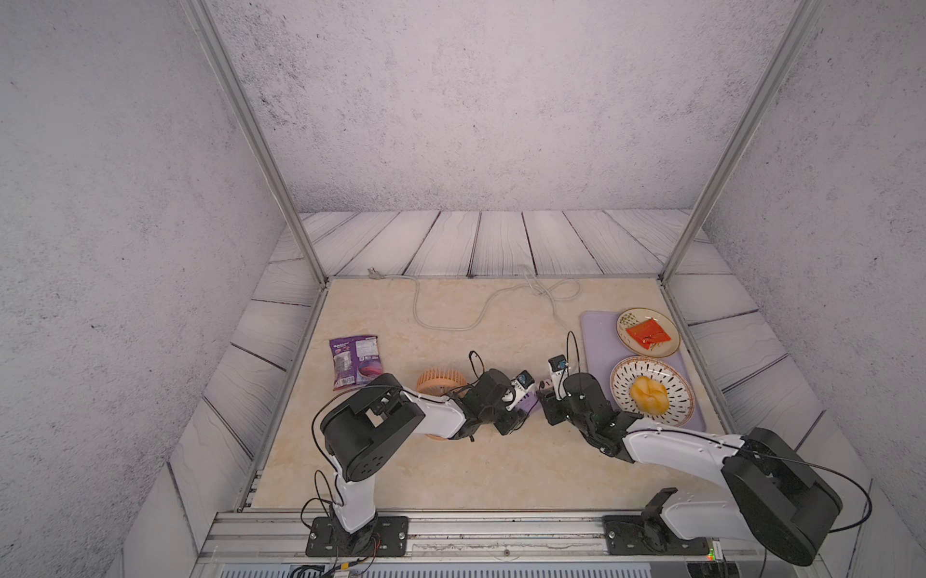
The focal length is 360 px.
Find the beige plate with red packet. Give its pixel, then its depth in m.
(647, 331), 1.064 m
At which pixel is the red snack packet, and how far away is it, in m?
(648, 333), 1.052 m
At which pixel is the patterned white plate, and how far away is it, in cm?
(631, 368), 98.3 cm
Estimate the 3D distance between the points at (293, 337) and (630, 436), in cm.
95.4
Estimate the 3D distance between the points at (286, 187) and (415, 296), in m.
0.477
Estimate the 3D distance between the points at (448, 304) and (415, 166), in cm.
41.9
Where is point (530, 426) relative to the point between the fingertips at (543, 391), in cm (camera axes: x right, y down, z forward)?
-3.0, 9.0, 1.4
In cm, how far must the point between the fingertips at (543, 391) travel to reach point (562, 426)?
10.2
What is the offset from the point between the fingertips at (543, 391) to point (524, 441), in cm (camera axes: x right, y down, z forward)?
-4.9, 11.7, -1.9
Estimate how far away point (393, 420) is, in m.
0.500
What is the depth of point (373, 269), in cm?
124.5
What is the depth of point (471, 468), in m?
0.844
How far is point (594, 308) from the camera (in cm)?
114.2
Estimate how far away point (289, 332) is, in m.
1.072
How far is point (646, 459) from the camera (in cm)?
59.7
